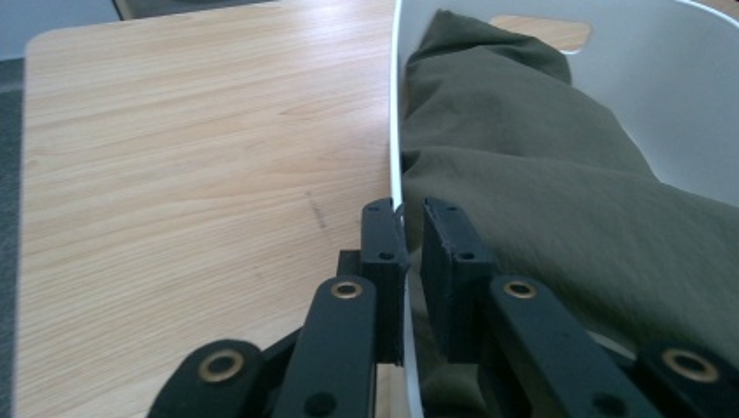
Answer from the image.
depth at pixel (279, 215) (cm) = 22.3
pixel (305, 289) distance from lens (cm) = 19.5
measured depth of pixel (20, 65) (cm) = 116.1
